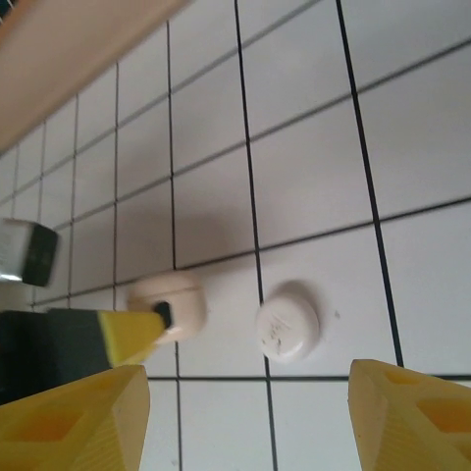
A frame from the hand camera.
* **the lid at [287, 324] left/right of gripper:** right
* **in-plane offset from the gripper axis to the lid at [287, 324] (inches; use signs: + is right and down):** (1.3, 3.9)
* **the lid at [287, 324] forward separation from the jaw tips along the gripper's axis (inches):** 5.8
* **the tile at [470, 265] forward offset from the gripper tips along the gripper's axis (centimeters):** 12.5
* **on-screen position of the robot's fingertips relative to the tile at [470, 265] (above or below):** below
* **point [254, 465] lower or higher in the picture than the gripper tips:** lower
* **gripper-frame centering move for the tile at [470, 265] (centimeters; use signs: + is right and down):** (13.2, 4.0)
